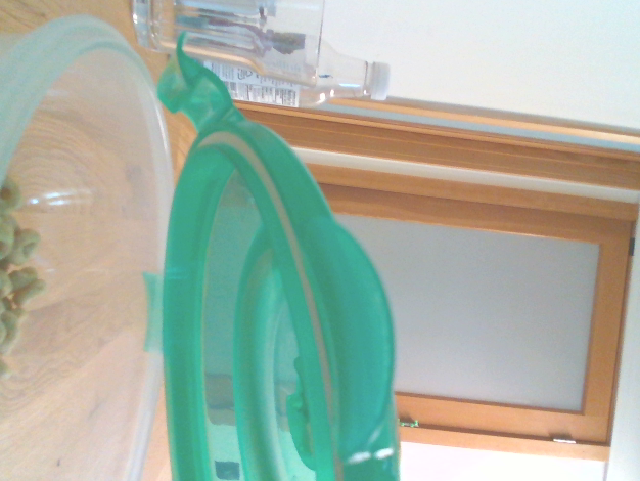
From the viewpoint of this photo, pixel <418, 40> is 3.4 ft away.
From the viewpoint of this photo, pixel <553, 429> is 8.4 ft away.
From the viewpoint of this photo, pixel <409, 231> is 8.3 ft away.
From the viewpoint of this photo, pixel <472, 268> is 8.3 ft away.
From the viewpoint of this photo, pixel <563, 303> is 8.3 ft away.
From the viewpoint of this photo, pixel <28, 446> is 1.2 ft away.
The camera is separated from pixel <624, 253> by 8.2 ft.
